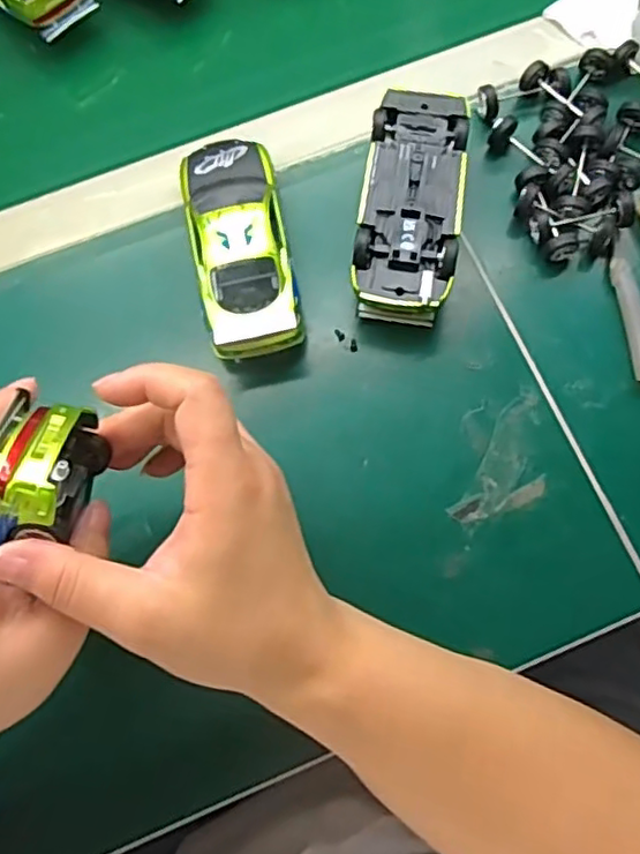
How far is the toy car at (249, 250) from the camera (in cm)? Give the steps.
Endpoints: (220, 140), (263, 357)
Real span ≈ 11.9 cm
Span in pixels = √((263 − 220)² + (357 − 140)²) = 221 px
Focal length ≈ 710 px
Distance = focal length × real span / span in pixels = 710 × 11.9 / 221 = 38.2 cm
